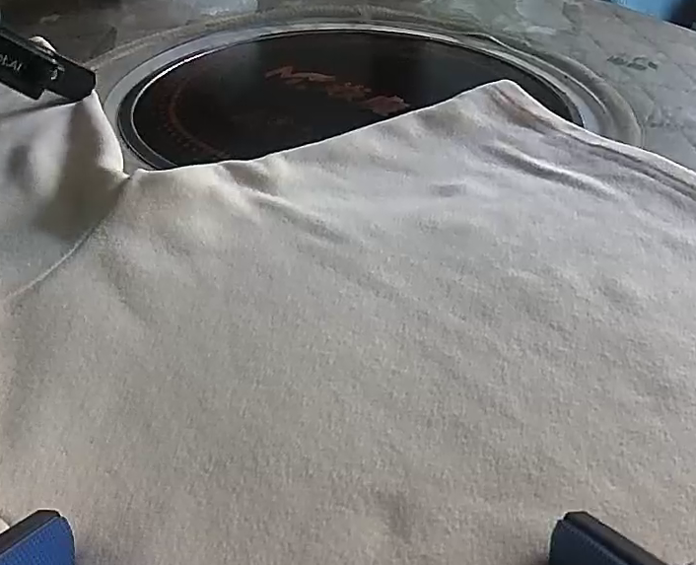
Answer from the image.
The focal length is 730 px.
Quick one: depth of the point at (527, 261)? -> Approximately 248 mm.
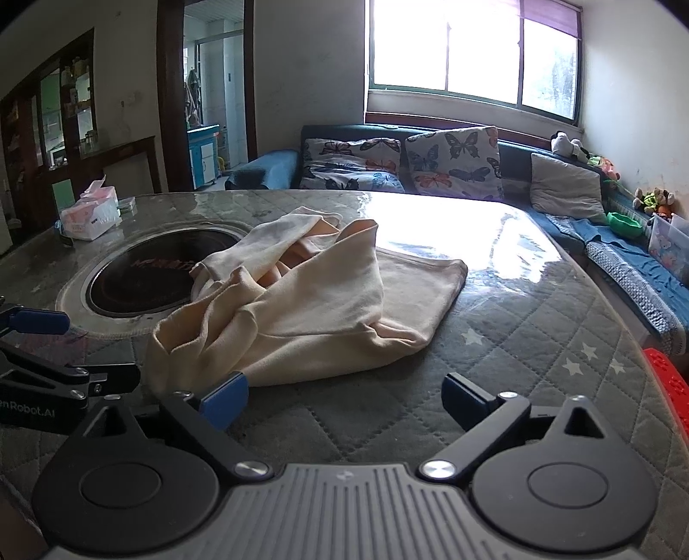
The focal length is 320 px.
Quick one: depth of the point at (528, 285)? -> Approximately 348 mm.
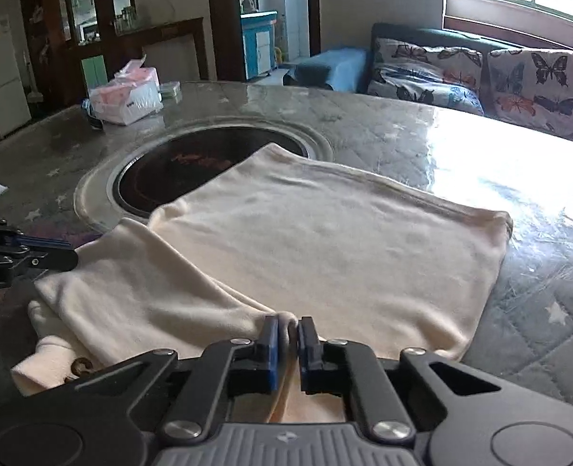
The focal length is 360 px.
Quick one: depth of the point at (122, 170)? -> Approximately 428 mm.
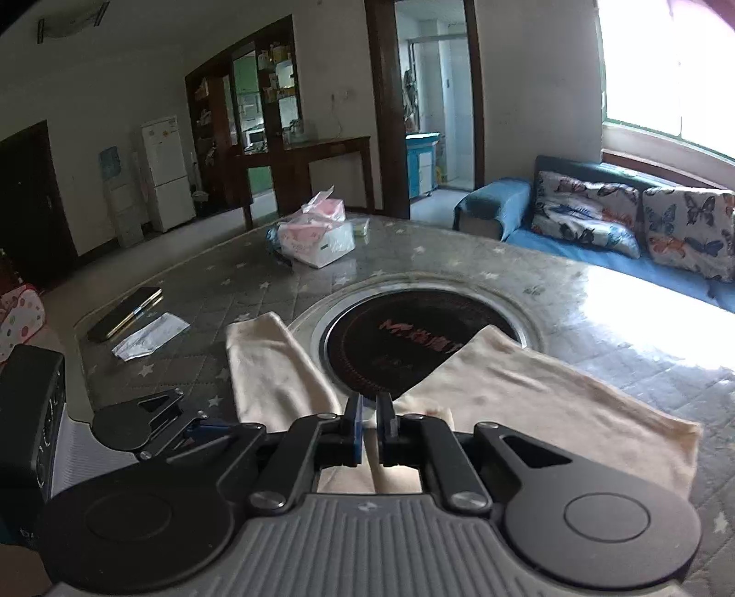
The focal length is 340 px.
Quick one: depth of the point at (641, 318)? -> Approximately 379 mm.
